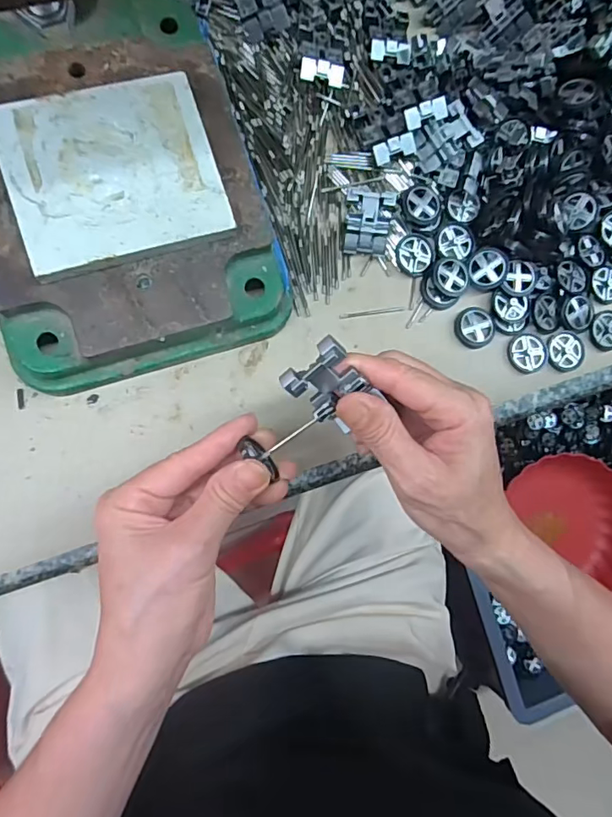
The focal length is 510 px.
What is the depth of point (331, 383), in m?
0.236
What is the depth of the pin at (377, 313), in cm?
34.2
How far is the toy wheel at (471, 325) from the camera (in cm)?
34.6
